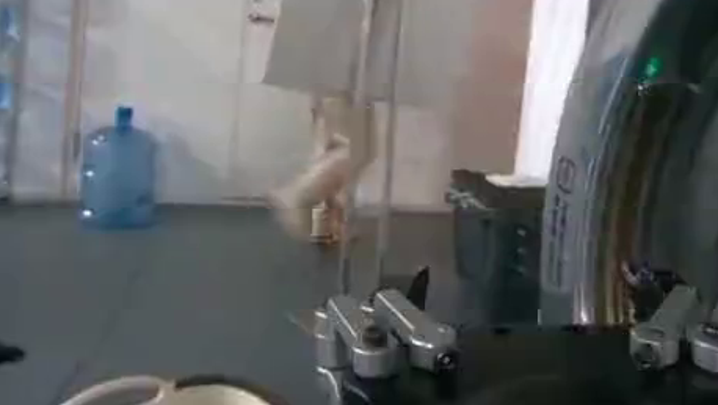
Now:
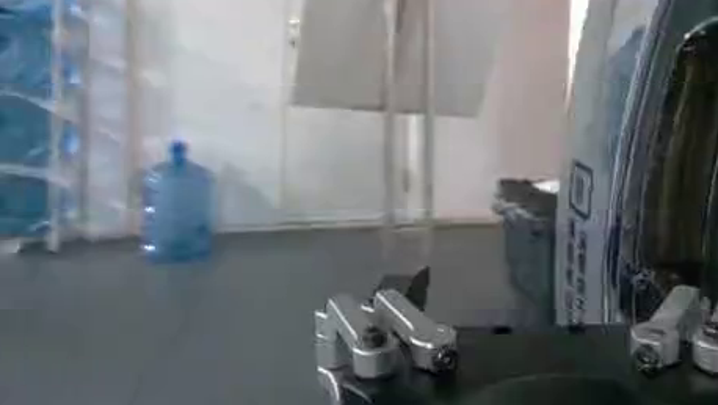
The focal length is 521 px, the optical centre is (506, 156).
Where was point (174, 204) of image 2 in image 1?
[116, 171]
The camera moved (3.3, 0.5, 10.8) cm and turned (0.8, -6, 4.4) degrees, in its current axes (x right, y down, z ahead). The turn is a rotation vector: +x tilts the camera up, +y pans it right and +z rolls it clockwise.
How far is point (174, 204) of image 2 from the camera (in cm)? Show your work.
Match in image 1: (116, 171)
Lens distortion: small
Corrected for the turn = (116, 171) rotated by (-0.8, 6, -4.4) degrees = (197, 203)
Parallax in x = 197 - 174 = 23 px
Pixels from centre = 197 - 506 = -309 px
Depth = (focal length * move right - pixels from centre * move ahead) / parallax = (521 * 3.3 - (-309) * 10.8) / 23 = (1719.3 - (-3337.2)) / 23 = 5056.5 / 23 = 219.8 cm
